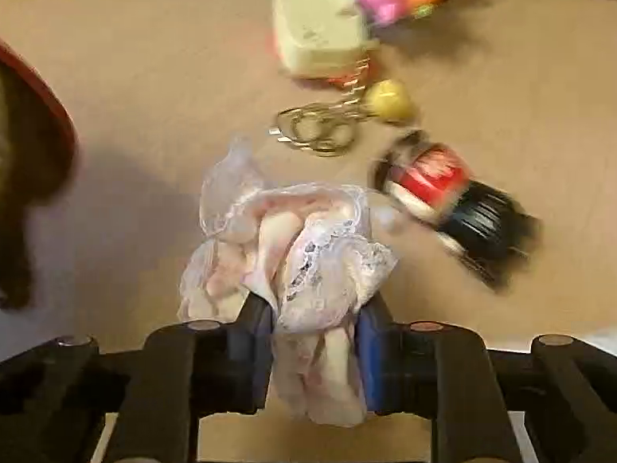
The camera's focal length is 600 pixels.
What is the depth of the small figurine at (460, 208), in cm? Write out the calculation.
Real span ≈ 6.1 cm
Edge pixels: (390, 148), (517, 257)
Span in pixels = √((517 - 390)² + (257 - 148)²) = 167 px
Distance = focal length × real span / span in pixels = 600 × 6.1 / 167 = 21.9 cm
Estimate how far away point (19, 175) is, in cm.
13.9
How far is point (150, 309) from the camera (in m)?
0.195
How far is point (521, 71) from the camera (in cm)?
30.3
